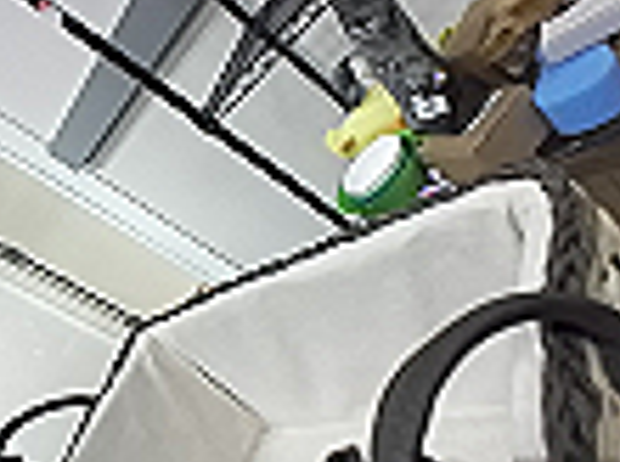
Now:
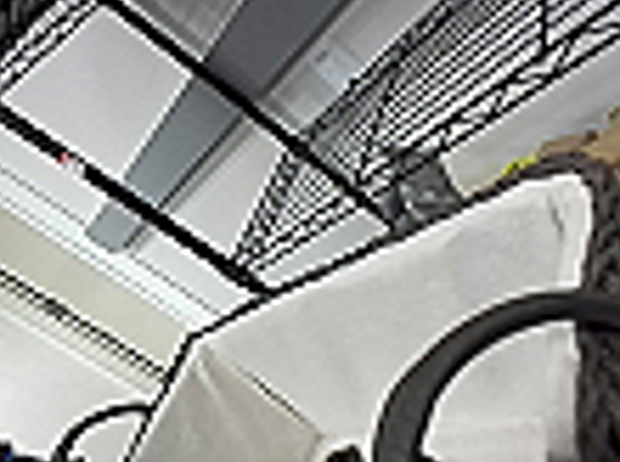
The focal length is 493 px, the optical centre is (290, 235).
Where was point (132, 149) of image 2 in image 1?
hidden
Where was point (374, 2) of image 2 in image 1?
out of view
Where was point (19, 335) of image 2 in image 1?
out of view
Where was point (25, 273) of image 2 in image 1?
out of view
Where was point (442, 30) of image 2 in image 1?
out of view
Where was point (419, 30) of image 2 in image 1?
out of view
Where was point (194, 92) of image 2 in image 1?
out of view
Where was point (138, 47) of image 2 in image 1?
out of view
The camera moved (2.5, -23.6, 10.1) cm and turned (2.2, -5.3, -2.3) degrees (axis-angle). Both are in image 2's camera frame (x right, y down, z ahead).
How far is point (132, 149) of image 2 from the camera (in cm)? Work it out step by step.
In image 1: hidden, so can't triangulate
Depth by eye: about 123.2 cm
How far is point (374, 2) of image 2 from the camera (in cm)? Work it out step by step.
In image 1: out of view, so can't triangulate
Depth by eye: about 78.0 cm
